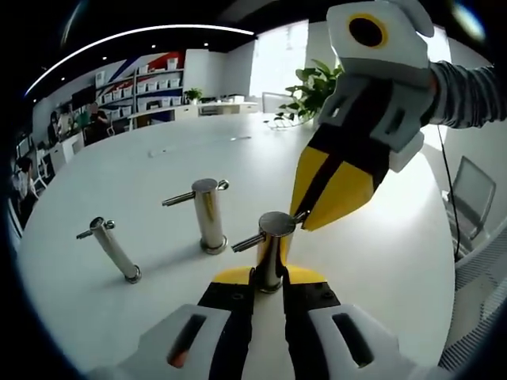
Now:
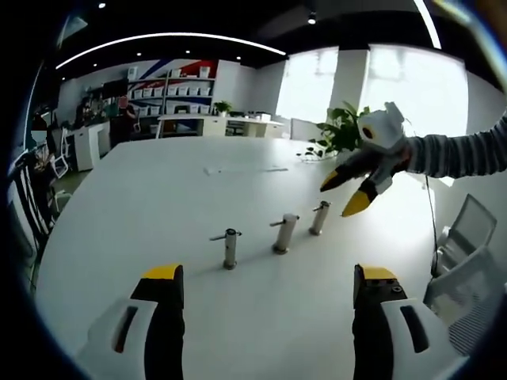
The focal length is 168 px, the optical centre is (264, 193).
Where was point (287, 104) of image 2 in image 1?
[259, 83]
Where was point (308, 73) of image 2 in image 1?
[279, 49]
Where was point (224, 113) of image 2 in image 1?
[195, 101]
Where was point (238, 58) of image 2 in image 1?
[206, 44]
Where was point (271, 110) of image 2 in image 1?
[244, 91]
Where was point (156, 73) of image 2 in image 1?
[124, 73]
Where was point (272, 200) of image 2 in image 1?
[220, 172]
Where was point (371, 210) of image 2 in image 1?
hidden
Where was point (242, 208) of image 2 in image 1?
[174, 188]
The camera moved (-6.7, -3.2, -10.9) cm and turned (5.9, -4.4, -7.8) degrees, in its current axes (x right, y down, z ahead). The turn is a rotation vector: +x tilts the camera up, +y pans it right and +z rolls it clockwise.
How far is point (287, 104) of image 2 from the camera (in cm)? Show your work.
In image 1: (259, 83)
Lens distortion: too large to triangulate
Depth: about 389.8 cm
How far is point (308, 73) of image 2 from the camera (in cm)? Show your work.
In image 1: (279, 49)
Lens distortion: too large to triangulate
Depth: about 312.4 cm
